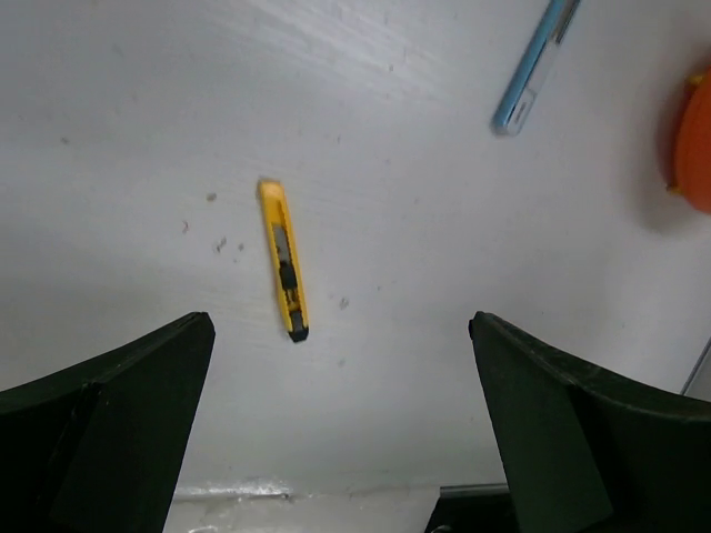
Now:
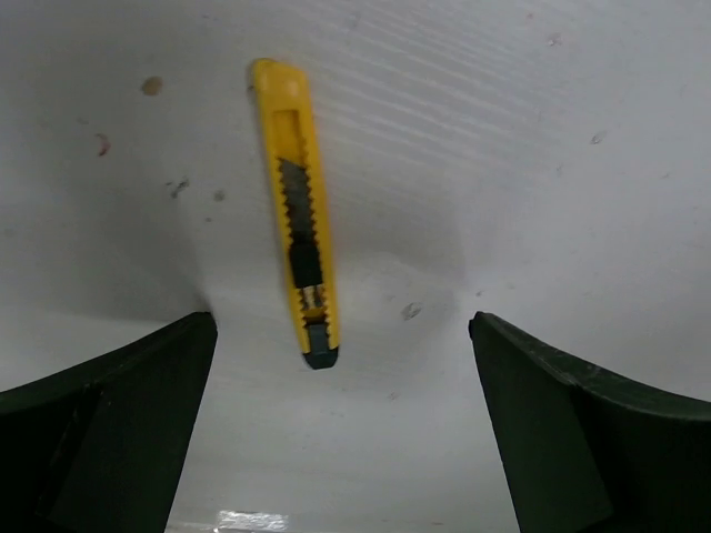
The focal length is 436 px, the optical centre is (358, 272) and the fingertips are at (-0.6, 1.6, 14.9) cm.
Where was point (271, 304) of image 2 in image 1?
[268, 306]
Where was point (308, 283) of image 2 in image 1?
[289, 287]
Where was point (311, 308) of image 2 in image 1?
[291, 303]
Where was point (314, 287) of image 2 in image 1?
[292, 290]
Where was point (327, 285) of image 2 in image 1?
[299, 289]
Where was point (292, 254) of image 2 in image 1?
[281, 272]
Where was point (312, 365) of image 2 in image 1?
[294, 340]
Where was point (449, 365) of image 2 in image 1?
[372, 334]
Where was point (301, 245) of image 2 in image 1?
[285, 267]
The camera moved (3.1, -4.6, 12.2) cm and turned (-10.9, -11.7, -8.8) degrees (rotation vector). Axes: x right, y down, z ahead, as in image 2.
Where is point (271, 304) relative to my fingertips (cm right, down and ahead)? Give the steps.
Match in image 1: (268, 306)
Lens distortion: small
With the camera's turn undone = (268, 306) rotated by (10.9, 11.7, 8.8) degrees = (360, 216)
Shift in x = 360 - 271 = 89 px
Pixels from centre = 360 - 358 = 2 px
Depth = (focal length × move right - pixels from centre × move ahead) / shift = (436 × 3.1 - 2 × 12.2) / 89 = (1351.6 - 24.4) / 89 = 1327.2 / 89 = 14.9 cm
Right of the camera = (x - centre x) × depth / focal length = (271 - 358) × 14.9 / 436 = -3.0 cm
Down from the camera = (y - centre y) × depth / focal length = (304 - 272) × 14.9 / 436 = 1.1 cm
From the fingertips = (right, down, depth) - fingertips = (-3.0, 1.1, 14.9) - (-0.6, 1.6, 14.9) = (-2.4, -0.5, 0.0) cm
Between the fingers? maybe
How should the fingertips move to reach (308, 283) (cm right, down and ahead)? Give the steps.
Match in image 1: (289, 287)
Lens distortion: small
With the camera's turn undone = (289, 287) rotated by (10.9, 11.7, 8.8) degrees = (383, 200)
Shift in y = 200 - 283 = -83 px
Pixels from centre = 200 - 272 = -72 px
Depth = (focal length × move down - pixels from centre × move ahead) / shift = (436 × (-4.6) - (-72) × 12.2) / (-83) = (-2005.6 - (-878.4)) / (-83) = -1127.2 / (-83) = 13.6 cm
Right of the camera = (x - centre x) × depth / focal length = (308 - 358) × 13.6 / 436 = -1.6 cm
Down from the camera = (y - centre y) × depth / focal length = (283 - 272) × 13.6 / 436 = 0.3 cm
From the fingertips = (right, down, depth) - fingertips = (-1.6, 0.3, 13.6) - (-0.6, 1.6, 14.9) = (-1.0, -1.3, -1.3) cm
Between the fingers? no
